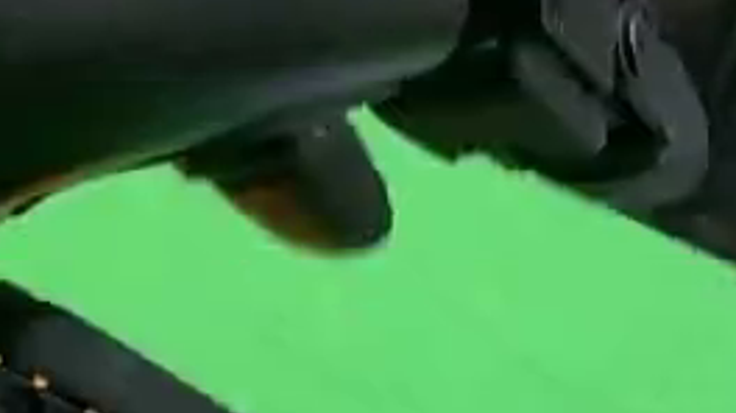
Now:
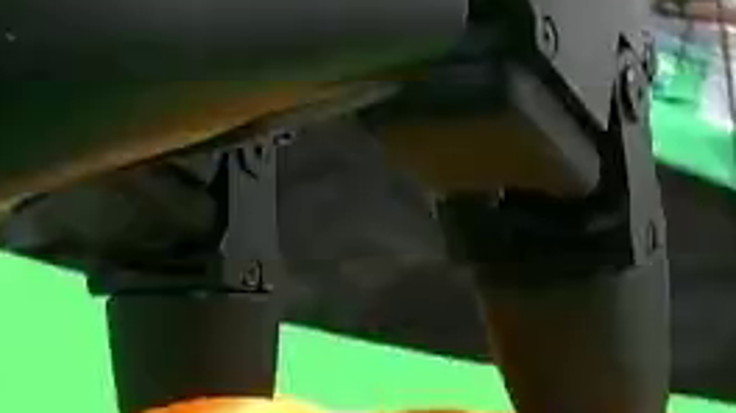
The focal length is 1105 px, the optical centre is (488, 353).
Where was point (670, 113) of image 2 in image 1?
out of view
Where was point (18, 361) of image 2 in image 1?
[656, 318]
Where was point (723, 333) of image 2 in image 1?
out of view
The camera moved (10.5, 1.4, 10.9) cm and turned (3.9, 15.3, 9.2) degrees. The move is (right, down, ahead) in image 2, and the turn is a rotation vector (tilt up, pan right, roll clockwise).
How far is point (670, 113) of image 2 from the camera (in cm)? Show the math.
Match in image 1: out of view, so can't triangulate
Depth ≈ 93.5 cm
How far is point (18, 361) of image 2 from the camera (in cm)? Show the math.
Match in image 1: (656, 318)
Lens distortion: small
Without the rotation = (656, 318) rotated by (-3.9, -15.3, -9.2) degrees = (359, 391)
Parallax in x = 359 - 18 = 341 px
Pixels from centre = 359 - 488 = -129 px
Depth = (focal length × move right - pixels from centre × move ahead) / parallax = (1105 × 10.5 - (-129) × 10.9) / 341 = (11602.5 - (-1406.1)) / 341 = 13008.6 / 341 = 38.1 cm
